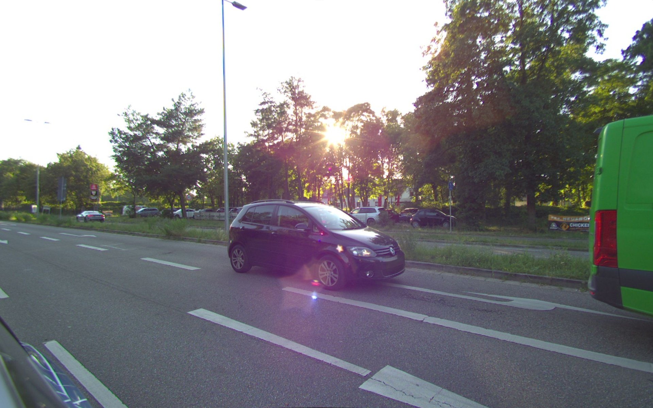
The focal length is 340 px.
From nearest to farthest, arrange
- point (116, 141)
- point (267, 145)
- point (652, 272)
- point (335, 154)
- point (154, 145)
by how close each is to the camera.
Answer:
1. point (652, 272)
2. point (116, 141)
3. point (154, 145)
4. point (335, 154)
5. point (267, 145)

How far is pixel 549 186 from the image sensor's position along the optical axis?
20.4 metres

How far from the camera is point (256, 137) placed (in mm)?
57573

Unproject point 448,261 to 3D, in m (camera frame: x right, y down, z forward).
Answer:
(2.87, 1.28, 7.64)

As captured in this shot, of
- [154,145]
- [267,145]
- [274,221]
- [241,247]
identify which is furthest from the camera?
[267,145]

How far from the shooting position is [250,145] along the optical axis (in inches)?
2262

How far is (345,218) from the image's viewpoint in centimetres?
741

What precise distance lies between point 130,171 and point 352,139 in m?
28.1

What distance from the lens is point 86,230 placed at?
22633 millimetres

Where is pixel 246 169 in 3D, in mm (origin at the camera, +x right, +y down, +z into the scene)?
(-12215, -5257, 55009)

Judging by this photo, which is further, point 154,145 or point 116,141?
point 154,145

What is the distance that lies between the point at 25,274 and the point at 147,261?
253cm

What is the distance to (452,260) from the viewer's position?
311 inches

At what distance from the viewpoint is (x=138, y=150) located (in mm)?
37173

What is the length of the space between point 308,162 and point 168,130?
17488 millimetres

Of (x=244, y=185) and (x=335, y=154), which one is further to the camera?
(x=244, y=185)

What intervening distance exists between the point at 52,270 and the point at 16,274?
677 mm

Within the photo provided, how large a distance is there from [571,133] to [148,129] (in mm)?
38672

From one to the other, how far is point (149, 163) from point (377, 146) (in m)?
27.3

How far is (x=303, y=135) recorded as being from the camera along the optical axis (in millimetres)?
46493

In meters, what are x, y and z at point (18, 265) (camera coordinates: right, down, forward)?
(-8.25, 1.65, 9.24)

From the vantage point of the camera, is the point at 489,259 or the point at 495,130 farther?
the point at 495,130

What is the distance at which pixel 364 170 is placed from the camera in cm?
4357
